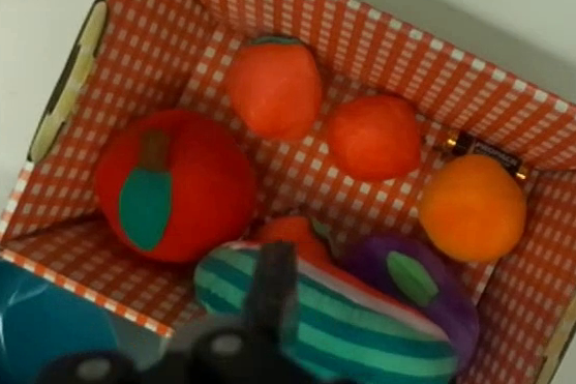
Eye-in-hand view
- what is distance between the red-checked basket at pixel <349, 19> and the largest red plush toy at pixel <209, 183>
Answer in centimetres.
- 10.5cm
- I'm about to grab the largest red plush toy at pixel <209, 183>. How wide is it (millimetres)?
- 77mm
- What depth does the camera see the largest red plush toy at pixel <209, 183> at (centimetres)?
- 37.2cm
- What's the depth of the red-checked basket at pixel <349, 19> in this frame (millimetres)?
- 358mm
